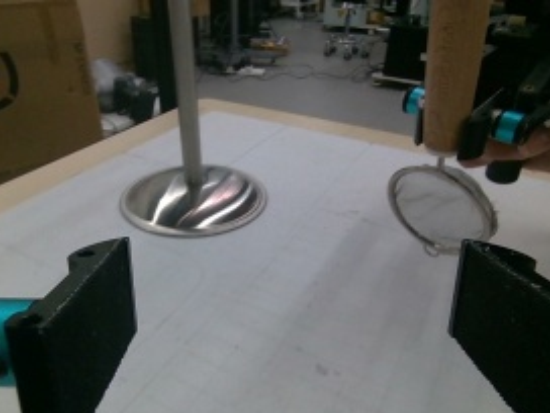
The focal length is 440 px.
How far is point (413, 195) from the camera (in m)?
0.282
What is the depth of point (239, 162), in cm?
52.3
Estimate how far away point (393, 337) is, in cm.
29.8
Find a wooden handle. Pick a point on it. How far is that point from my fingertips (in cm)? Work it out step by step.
Where the fingertips would meet: at (288, 272), depth ≈ 11.4 cm
Wooden handle: at (453, 88), depth ≈ 20.3 cm
Forward = object depth − fingertip depth = 20.3 − 11.4 = 8.9 cm
Right of the fingertips ≈ 8.5 cm
Down from the fingertips ≈ -7.9 cm
Distance = √(forward² + right² + down²) = √(8.9² + 8.5² + (-7.9)²) = 14.6 cm
